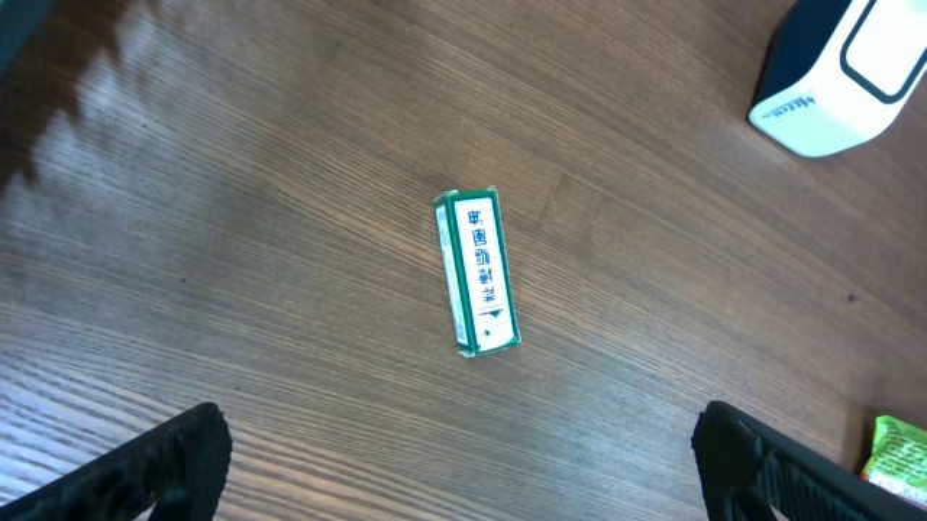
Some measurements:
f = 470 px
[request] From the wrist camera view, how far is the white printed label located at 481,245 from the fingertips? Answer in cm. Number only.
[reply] 18.3
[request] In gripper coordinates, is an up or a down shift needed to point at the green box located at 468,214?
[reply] down
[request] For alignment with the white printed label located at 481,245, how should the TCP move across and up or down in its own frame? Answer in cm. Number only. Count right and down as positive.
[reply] [1.0, 3.9]
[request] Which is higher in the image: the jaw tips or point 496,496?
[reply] the jaw tips
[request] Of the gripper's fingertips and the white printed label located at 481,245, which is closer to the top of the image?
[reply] the white printed label located at 481,245
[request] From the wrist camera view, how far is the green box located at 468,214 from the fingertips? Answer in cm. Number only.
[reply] 18.6
